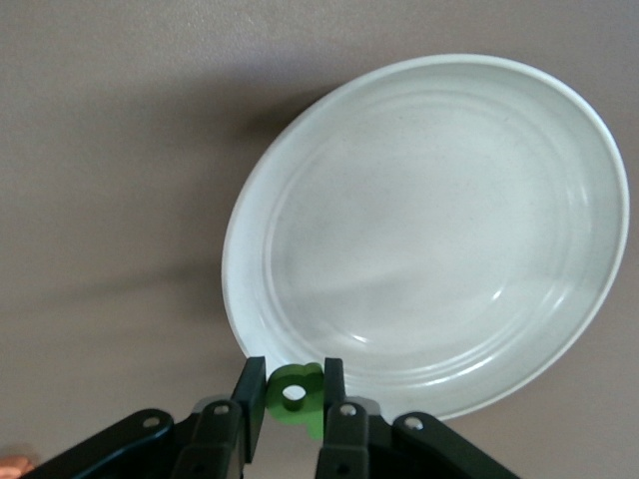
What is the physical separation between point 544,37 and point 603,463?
0.322m

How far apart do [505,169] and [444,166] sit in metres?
0.031

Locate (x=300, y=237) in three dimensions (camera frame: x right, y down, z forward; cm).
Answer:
(-1.1, -0.2, 19.4)

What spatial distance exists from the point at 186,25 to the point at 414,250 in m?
0.148

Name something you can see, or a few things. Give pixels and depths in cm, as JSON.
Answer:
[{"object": "beige plate", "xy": [429, 230], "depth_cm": 20.1}]

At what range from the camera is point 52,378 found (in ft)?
0.728

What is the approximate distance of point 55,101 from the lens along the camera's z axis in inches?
6.40

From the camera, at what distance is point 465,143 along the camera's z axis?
0.601 feet

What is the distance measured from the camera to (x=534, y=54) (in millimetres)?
173

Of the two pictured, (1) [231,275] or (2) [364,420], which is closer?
(2) [364,420]

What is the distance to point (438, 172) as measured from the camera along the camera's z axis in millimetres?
188

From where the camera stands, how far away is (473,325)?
22.8 centimetres

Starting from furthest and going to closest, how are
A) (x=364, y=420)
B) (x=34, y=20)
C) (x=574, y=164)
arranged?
1. (x=574, y=164)
2. (x=34, y=20)
3. (x=364, y=420)

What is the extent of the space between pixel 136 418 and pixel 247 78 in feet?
0.444

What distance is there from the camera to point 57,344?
8.36 inches

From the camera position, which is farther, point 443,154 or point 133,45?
point 443,154

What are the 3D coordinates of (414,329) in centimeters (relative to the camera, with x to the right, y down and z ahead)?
(5.4, 5.2, 22.6)

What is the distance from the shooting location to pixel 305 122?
0.151 metres
